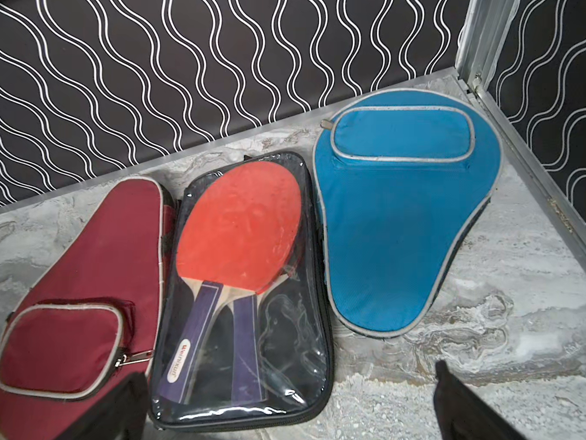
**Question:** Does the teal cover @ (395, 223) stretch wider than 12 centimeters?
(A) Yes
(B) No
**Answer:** (A) Yes

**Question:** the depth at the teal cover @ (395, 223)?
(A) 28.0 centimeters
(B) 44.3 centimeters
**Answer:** (A) 28.0 centimeters

